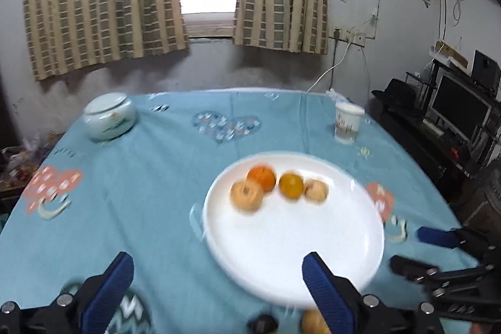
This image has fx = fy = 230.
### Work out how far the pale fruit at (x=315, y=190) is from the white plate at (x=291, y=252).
Measured in 3D, the distance from the pale fruit at (x=315, y=190) to the white plate at (x=291, y=252) is 4.1 in.

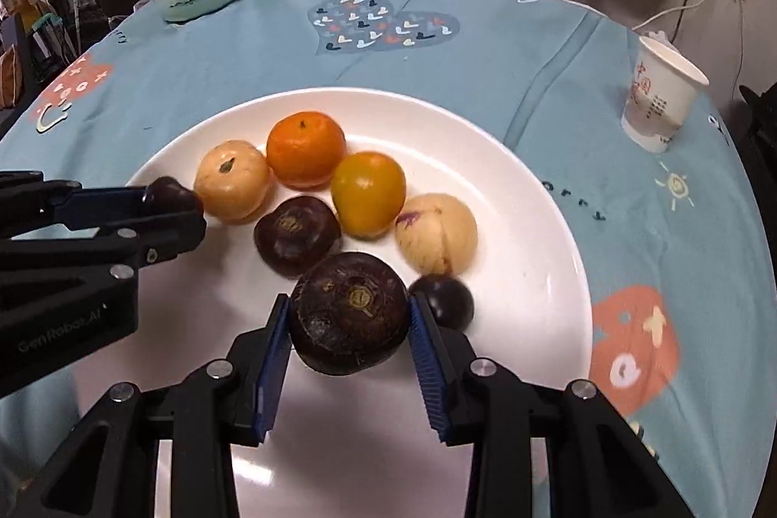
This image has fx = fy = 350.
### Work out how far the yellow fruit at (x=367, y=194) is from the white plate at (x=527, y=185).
Measured in 3D, the distance from the yellow fruit at (x=367, y=194) to the white plate at (x=527, y=185) is 3.2 in.

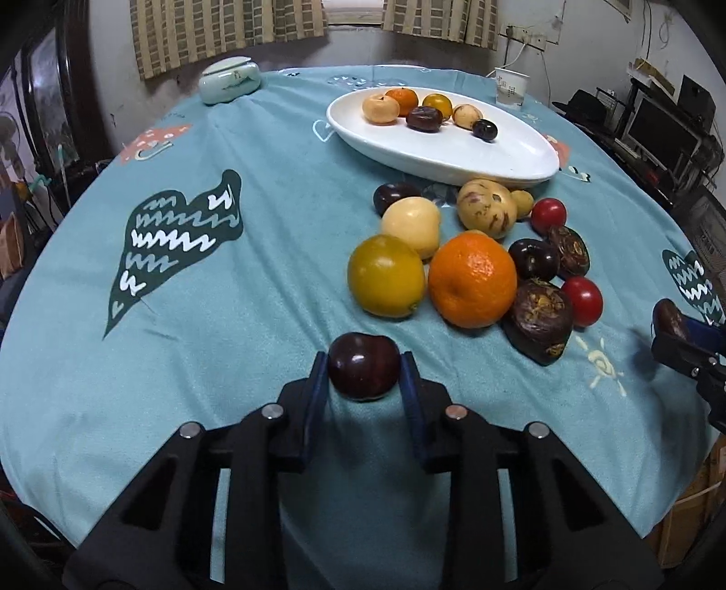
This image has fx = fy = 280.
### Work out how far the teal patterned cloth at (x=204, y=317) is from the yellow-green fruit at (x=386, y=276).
Measured in 3D, the distance from the teal patterned cloth at (x=204, y=317) to the yellow-green fruit at (x=386, y=276) is 4.1 in.

